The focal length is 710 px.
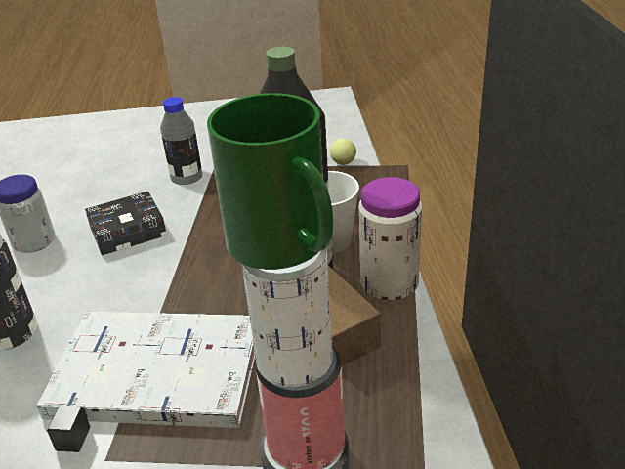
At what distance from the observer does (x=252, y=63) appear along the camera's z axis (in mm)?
2529

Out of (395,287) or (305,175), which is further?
(395,287)

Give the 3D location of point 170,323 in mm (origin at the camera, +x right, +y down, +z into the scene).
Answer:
(-169, 106, 842)

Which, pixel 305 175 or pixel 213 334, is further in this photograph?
pixel 213 334

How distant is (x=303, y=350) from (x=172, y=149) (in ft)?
2.049

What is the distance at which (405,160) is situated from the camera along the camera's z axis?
254.3cm

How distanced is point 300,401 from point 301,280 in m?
0.124

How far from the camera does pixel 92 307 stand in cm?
90.8

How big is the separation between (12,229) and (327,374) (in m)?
0.591

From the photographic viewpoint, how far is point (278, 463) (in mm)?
652

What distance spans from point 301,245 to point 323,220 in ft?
0.181

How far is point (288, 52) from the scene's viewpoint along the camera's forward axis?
29.35 inches

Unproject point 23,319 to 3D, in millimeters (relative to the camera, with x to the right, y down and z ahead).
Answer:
(-345, 101, 844)

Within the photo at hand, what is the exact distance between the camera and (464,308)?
70.71 inches

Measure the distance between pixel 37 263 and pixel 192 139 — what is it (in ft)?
0.979

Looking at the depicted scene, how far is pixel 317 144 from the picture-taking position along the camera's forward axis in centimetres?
49.0

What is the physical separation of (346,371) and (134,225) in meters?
0.389

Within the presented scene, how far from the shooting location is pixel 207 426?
0.742 m

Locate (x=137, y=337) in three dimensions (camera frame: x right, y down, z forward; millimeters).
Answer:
(-205, 120, 826)

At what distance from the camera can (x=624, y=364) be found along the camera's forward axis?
3.215 feet
